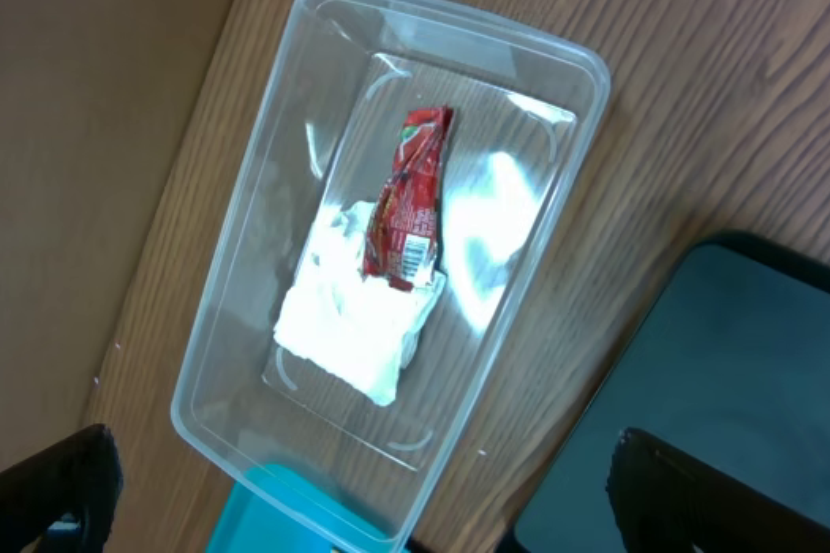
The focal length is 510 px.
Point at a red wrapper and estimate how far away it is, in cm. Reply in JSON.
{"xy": [400, 255], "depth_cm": 35.7}
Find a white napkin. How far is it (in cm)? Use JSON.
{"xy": [351, 321], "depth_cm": 38.9}
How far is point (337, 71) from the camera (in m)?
0.363
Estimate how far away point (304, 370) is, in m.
0.435
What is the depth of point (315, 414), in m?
0.436
